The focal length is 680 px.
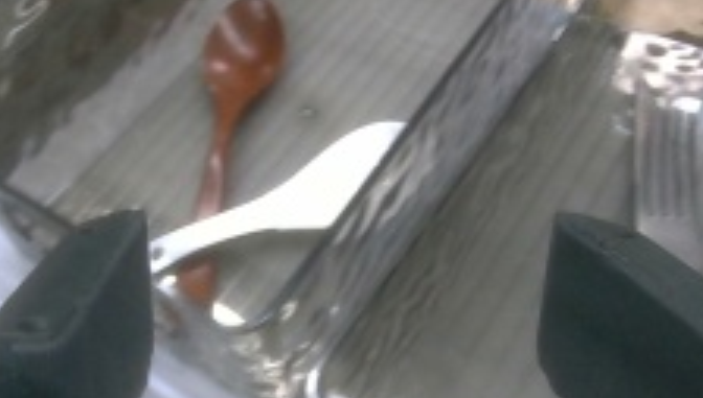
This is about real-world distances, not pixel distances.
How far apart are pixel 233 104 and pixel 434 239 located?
0.461ft

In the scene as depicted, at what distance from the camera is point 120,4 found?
32.9 cm

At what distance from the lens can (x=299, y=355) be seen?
8.62 inches

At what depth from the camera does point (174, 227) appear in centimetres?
29.0

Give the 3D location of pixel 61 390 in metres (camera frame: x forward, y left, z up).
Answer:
(0.064, 0.028, -0.019)

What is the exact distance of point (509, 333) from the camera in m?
0.256

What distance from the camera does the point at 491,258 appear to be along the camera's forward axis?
0.275m

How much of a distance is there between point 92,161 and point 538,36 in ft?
0.692

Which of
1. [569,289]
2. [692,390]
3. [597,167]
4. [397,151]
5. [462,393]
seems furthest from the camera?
[597,167]

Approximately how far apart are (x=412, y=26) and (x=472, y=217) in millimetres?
152

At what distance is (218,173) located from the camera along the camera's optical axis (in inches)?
11.45

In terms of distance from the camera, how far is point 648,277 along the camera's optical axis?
0.269ft

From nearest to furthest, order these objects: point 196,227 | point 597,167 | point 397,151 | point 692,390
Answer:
1. point 692,390
2. point 397,151
3. point 196,227
4. point 597,167

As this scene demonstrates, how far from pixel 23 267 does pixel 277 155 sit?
122 millimetres

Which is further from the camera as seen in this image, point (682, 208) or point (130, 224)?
point (682, 208)

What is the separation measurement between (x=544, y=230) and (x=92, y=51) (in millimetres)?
225

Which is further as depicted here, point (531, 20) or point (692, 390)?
point (531, 20)

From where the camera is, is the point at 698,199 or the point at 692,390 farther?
the point at 698,199

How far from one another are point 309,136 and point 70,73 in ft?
0.393

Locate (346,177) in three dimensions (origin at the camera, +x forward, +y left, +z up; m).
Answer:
(0.280, 0.003, 0.009)

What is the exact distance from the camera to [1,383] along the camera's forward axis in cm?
6.2

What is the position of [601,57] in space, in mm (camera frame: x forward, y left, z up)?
(338, -117, 67)

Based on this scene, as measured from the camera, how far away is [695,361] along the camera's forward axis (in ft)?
0.237
